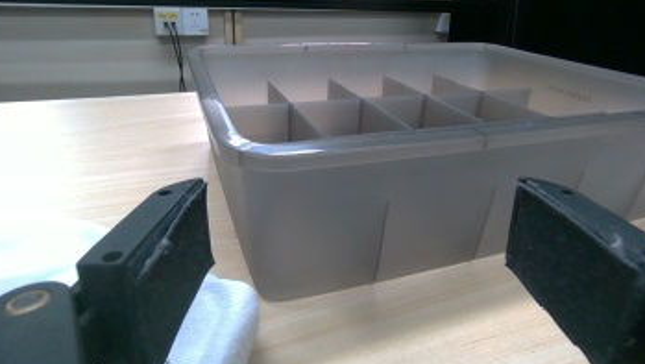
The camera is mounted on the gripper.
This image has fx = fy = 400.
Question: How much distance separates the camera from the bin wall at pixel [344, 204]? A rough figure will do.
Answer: Approx. 6 inches.

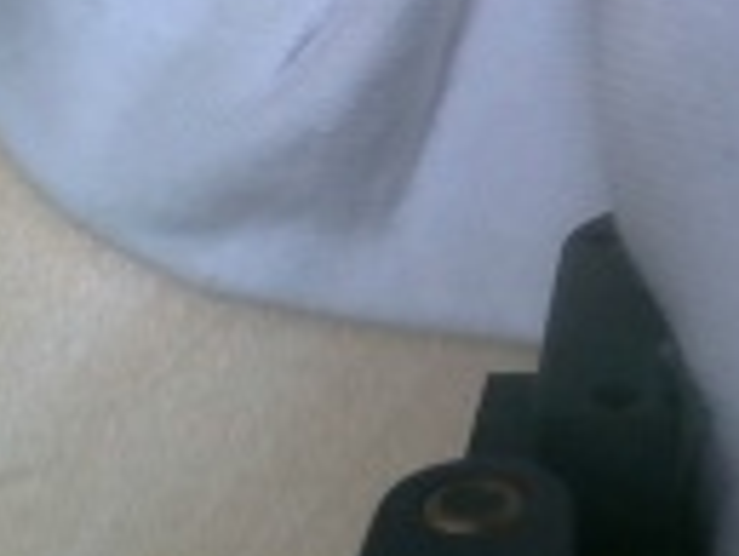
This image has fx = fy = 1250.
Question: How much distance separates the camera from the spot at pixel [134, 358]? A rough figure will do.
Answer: Approx. 5 inches.

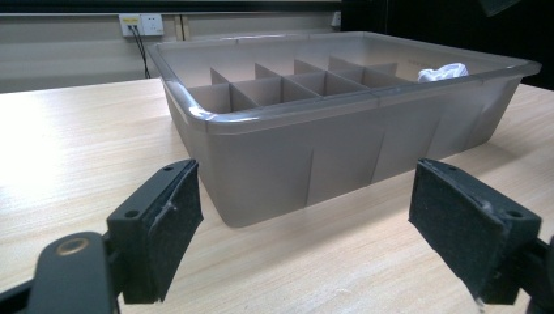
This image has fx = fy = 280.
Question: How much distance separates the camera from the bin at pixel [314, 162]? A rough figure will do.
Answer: Approx. 7 inches.

